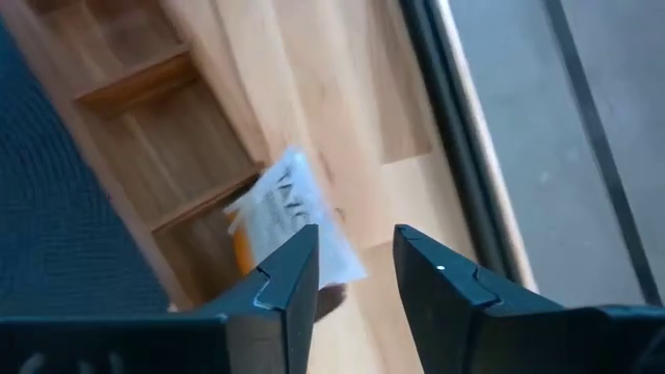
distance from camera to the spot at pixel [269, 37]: 9.4 in.
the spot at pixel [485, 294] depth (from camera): 2.5 in.
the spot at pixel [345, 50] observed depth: 9.8 in.
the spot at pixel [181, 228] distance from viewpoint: 8.0 in.
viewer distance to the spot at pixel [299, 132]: 9.4 in.
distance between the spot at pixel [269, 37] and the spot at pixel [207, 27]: 1.7 in.
